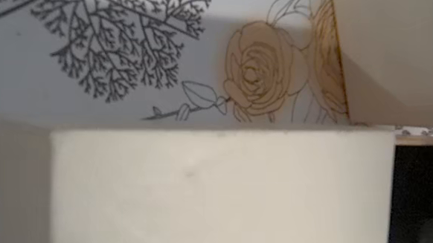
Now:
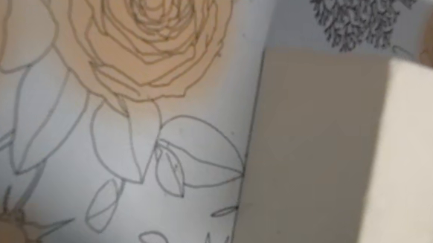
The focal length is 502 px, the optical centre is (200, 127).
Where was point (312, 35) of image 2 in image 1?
[62, 90]
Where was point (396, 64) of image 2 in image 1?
[59, 137]
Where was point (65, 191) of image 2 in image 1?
out of view
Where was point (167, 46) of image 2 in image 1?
out of view
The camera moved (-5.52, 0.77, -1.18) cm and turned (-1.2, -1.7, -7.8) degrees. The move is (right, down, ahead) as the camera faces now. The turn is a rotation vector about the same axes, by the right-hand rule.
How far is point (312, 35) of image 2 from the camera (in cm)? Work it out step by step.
Match in image 1: (62, 90)
Lens distortion: small, but non-square pixels can throw off triangulation
Estimated depth ≈ 12.7 cm
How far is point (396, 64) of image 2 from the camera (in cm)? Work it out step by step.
Match in image 1: (59, 137)
Lens distortion: small
Without the rotation = (59, 137) rotated by (1.2, 1.7, 7.8) degrees = (76, 108)
Disparity in x = 76 - 396 = -320 px
Pixels from centre = 76 - 200 = -124 px
Depth = (focal length × move right - pixels from centre × move ahead) / disparity = (502 × (-5.52) - (-124) × (-1.18)) / (-320) = (-2771.04 - 146.32) / (-320) = -2917.36 / (-320) = 9.1 cm
